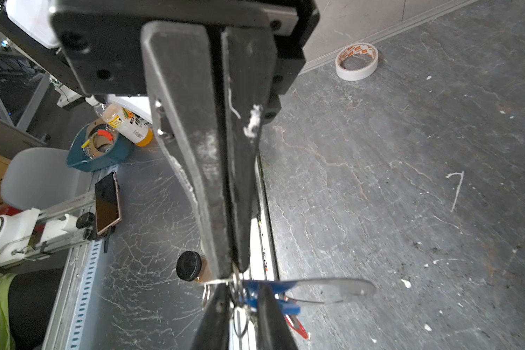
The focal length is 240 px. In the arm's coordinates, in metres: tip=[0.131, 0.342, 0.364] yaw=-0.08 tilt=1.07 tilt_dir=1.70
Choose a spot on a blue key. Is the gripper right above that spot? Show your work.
Blue key: at (276, 286)
Where the gripper would land: (240, 293)
Gap right in the image ≈ 0.014 m
Gap up in the image ≈ 0.001 m
Image right, in the arm's axes = (cos(yaw), sin(yaw)) = (cos(-0.08), sin(-0.08)) = (0.997, -0.080)
Image up, in the arm's axes = (-sin(yaw), cos(yaw)) = (0.080, 0.997)
Move = gap right * image right + gap up * image up = 0.014 * (0.997, -0.080) + 0.001 * (0.080, 0.997) = (0.014, 0.000) m
Target = tip + move = (0.131, 0.342) + (0.014, 0.000) = (0.145, 0.342) m
Distance to move = sqrt(0.014^2 + 0.000^2) = 0.014 m
Lined up (within 0.02 m)? 0.014 < 0.02, so yes
